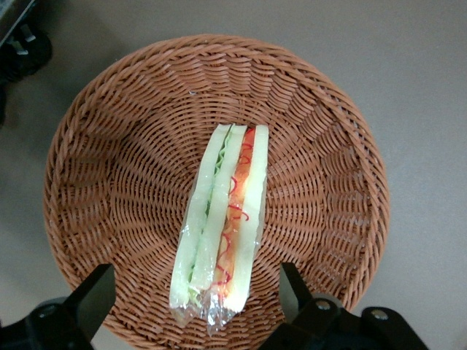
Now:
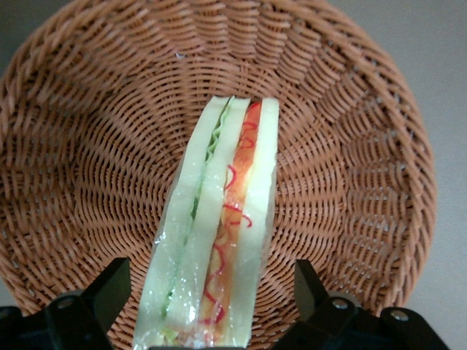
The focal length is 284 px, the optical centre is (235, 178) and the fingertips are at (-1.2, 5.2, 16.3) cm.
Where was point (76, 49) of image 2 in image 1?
[117, 93]
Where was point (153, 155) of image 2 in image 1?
[173, 170]
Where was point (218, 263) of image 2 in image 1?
[226, 245]
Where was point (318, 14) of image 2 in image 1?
[294, 66]
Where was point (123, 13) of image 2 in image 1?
[152, 68]
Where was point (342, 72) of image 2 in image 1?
[314, 105]
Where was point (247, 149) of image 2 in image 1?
[245, 165]
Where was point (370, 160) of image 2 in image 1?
[341, 169]
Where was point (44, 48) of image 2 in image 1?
[95, 95]
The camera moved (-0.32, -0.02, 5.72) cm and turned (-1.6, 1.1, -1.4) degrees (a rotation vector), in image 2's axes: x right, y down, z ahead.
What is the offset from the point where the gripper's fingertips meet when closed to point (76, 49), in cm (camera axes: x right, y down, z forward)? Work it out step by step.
Same point in image 1: (117, 93)
Lens distortion: small
With the camera's turn undone = (117, 93) rotated by (1.6, -1.1, 1.4) degrees = (112, 81)
Shift in x = 112 - 76 = 36 px
Pixels from centre = 112 - 235 = -123 px
Depth = (focal length * move right - pixels from centre * move ahead) / shift = (284 * (-0.32) - (-123) * 5.72) / 36 = (-90.88 - (-703.56)) / 36 = 612.68 / 36 = 17.0 cm
Right of the camera = (x - centre x) * depth / focal length = (76 - 235) * 17.0 / 284 = -9.5 cm
Down from the camera = (y - centre y) * depth / focal length = (49 - 178) * 17.0 / 284 = -7.7 cm
From the fingertips = (right, down, depth) - fingertips = (-9.5, -7.7, 17.0) - (-1.2, 5.2, 16.3) = (-8.3, -12.9, 0.7) cm
Between the fingers? no
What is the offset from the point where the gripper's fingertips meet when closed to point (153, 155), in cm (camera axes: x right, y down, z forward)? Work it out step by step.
Same point in image 1: (173, 170)
Lens distortion: small, but the point shifts too little to triangulate reliably
Estimated depth ~ 21.5 cm
Right of the camera = (x - centre x) * depth / focal length = (153 - 235) * 21.5 / 284 = -6.2 cm
Down from the camera = (y - centre y) * depth / focal length = (155 - 178) * 21.5 / 284 = -1.7 cm
From the fingertips = (right, down, depth) - fingertips = (-6.2, -1.7, 21.5) - (-1.2, 5.2, 16.3) = (-5.0, -6.9, 5.2) cm
Between the fingers? no
